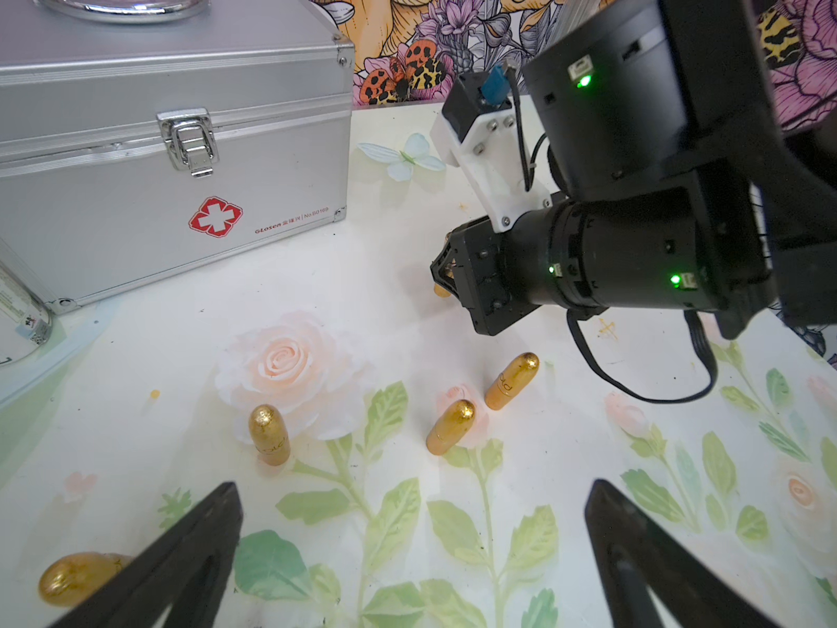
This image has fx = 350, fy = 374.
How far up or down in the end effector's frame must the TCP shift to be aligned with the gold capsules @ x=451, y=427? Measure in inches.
3.3 inches down.

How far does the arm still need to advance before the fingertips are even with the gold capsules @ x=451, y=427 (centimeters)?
11.0 centimeters.

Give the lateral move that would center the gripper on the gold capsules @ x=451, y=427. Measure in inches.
0.9 inches right.

